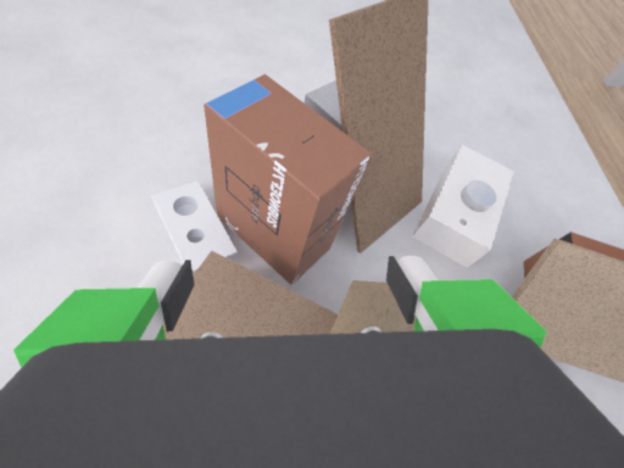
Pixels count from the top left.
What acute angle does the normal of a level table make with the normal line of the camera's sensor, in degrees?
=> 32
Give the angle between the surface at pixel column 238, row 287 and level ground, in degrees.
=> 0
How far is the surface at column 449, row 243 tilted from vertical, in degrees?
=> 0
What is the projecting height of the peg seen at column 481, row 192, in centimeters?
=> 0.9
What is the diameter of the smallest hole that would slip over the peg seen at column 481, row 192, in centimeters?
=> 2.4
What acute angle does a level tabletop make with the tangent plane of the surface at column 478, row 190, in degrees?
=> 0
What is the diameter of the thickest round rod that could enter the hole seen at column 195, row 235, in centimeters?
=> 1.1
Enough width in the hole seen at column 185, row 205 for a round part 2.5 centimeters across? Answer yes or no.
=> No.
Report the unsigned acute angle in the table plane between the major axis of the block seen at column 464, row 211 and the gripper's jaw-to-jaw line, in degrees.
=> 58
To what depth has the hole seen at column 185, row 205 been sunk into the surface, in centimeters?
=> 1.1
